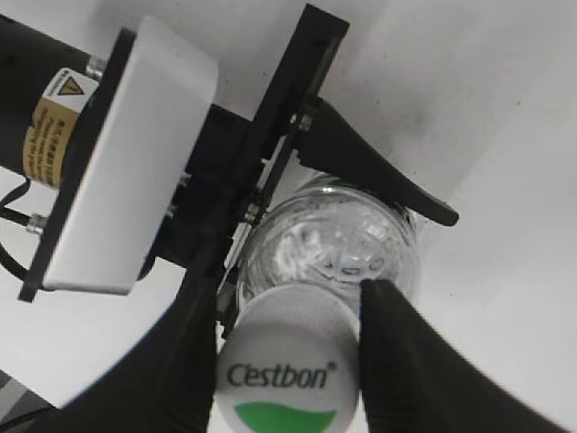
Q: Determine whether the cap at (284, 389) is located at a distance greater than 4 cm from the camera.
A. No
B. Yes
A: B
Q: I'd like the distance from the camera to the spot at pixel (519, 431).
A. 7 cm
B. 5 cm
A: A
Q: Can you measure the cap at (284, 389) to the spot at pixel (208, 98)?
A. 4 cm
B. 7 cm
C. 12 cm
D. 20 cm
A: B
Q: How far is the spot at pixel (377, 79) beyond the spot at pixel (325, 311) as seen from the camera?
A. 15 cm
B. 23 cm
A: A
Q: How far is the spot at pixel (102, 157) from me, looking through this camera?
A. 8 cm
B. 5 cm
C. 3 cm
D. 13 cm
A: D
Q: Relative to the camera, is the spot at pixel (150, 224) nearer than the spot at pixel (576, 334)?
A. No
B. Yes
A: B
